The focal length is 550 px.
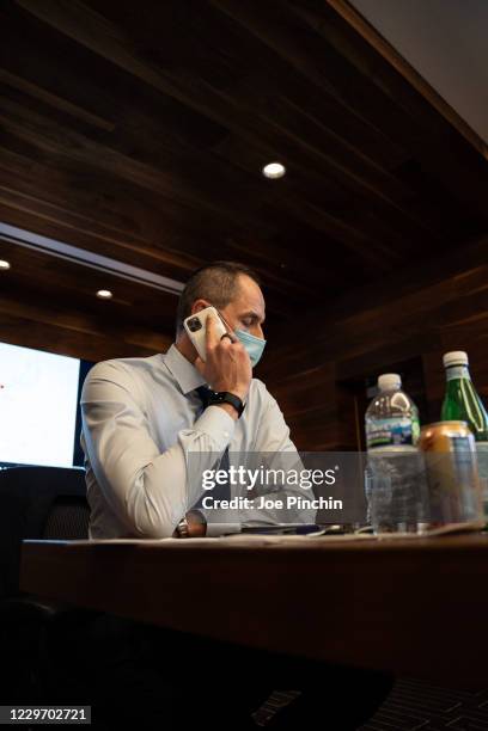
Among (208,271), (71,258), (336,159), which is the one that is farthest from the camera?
(71,258)

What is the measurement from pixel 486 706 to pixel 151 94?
2514mm

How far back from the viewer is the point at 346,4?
200 centimetres

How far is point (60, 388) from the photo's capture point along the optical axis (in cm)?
399

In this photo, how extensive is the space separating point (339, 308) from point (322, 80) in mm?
2065

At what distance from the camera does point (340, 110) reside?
7.83ft

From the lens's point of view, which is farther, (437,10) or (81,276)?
(81,276)

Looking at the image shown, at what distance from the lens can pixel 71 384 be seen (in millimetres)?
4074

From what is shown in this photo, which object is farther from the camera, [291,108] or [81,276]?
[81,276]

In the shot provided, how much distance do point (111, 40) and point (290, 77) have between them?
2.32 feet

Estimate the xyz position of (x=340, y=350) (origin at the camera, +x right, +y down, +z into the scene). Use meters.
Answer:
(0.72, -0.11, 4.06)

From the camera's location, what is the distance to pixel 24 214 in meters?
3.04

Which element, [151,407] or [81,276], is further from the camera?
[81,276]

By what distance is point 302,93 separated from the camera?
2.30m

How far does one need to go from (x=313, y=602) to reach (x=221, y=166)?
104 inches

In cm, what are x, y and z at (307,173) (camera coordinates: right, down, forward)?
(33, -98, 278)

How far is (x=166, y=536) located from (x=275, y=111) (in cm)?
212

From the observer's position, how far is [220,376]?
1.08 meters

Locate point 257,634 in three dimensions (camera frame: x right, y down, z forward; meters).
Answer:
(0.01, 0.18, 0.37)

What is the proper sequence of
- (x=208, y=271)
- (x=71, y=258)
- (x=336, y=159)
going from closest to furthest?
(x=208, y=271), (x=336, y=159), (x=71, y=258)

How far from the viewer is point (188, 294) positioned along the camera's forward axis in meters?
1.51

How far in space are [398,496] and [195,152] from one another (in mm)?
2324

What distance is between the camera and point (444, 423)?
1.92 ft
